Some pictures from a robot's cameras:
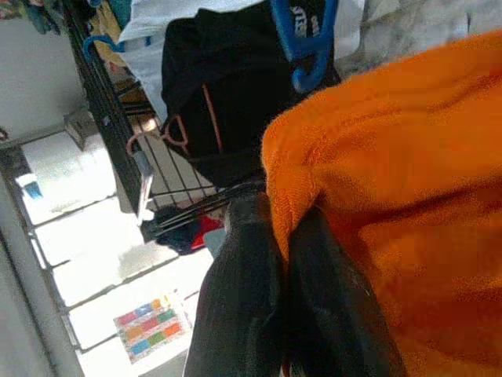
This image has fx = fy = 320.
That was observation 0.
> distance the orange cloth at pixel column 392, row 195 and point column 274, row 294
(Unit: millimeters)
50 millimetres
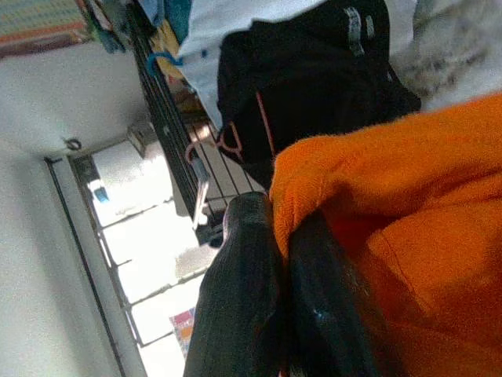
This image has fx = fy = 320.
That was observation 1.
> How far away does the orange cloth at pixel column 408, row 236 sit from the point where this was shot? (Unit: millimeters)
94 millimetres
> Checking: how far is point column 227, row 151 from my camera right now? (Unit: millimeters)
658 millimetres
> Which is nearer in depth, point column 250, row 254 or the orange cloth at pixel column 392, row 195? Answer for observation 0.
point column 250, row 254
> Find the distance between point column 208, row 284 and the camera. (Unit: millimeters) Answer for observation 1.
63 millimetres
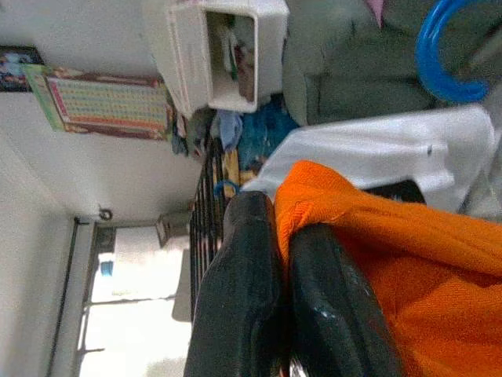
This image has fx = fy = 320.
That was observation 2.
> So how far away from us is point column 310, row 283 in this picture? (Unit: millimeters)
61 millimetres
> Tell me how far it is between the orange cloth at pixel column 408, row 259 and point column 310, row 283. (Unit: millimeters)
44 millimetres
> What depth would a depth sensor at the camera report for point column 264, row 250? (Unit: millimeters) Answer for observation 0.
65 millimetres
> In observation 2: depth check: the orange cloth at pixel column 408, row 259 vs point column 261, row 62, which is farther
point column 261, row 62
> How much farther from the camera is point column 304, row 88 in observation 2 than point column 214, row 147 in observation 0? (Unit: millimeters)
282 millimetres
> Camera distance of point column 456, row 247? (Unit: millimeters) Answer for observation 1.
89 millimetres
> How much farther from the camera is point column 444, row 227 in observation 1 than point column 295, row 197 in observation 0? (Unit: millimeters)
20 millimetres
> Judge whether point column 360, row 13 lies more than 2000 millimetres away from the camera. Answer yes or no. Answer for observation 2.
no
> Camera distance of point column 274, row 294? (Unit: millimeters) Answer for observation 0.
60 millimetres
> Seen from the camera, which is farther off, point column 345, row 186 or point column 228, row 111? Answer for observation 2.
point column 228, row 111
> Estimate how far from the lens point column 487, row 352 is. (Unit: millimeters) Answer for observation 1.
77 millimetres
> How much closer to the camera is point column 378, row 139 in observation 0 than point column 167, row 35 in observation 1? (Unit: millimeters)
891 millimetres
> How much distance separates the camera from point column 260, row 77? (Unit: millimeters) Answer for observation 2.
1036 millimetres
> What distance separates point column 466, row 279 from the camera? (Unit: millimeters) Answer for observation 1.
88 millimetres
